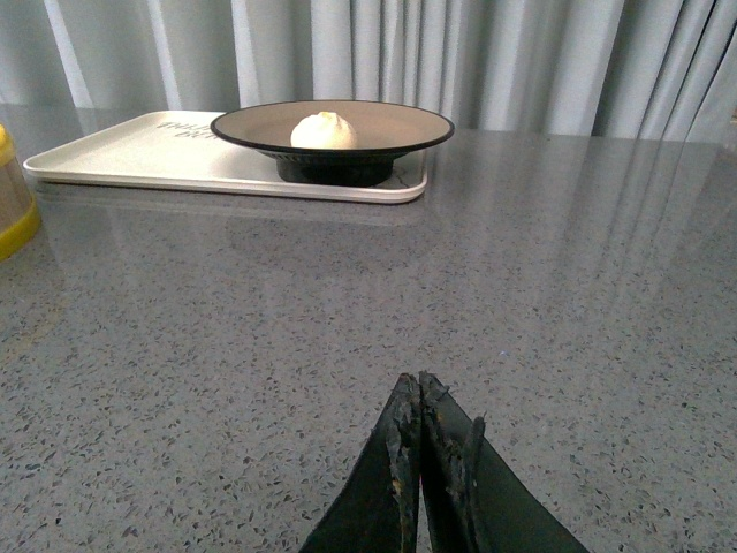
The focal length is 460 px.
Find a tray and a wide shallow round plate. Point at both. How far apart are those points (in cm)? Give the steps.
Tray: at (167, 150), depth ≈ 52.8 cm
Wide shallow round plate: at (389, 129), depth ≈ 49.2 cm
Gap in the image plane ≈ 25.6 cm
Depth gap = 52.8 - 49.2 = 3.6 cm
Straight-line distance = √(gap in the image plane² + depth gap²) = √(25.6² + 3.6²) = 25.9 cm
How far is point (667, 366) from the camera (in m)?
0.219
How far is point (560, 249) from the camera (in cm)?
32.7
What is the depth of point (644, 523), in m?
0.151
